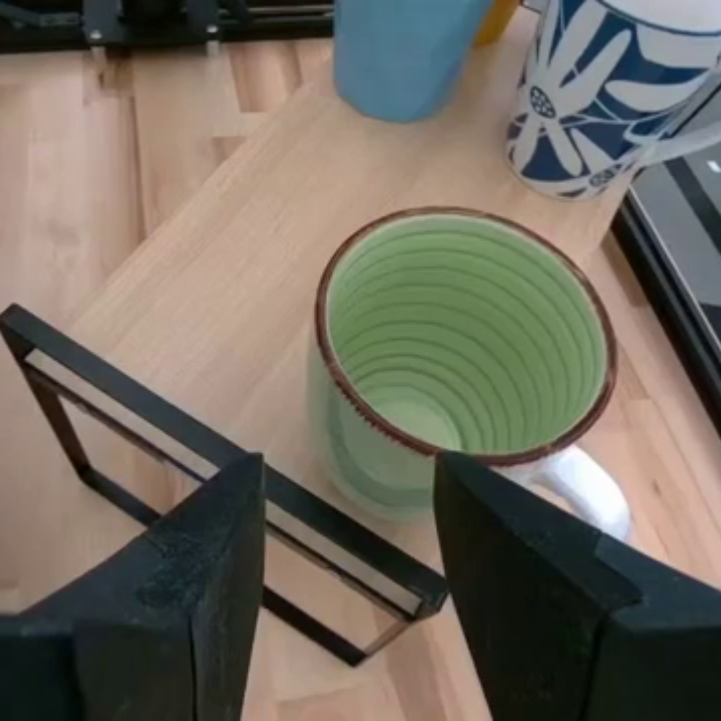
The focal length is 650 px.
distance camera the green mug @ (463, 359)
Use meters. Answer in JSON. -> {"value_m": 0.245}
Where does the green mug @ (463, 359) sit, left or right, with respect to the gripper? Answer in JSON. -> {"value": "right"}
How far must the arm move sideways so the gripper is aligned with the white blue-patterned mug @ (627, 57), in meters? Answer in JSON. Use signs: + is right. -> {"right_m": 0.134}
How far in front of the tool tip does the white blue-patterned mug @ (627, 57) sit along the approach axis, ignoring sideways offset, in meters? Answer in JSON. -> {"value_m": 0.213}
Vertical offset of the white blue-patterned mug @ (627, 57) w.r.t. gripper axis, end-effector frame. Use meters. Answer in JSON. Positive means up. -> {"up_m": 0.082}
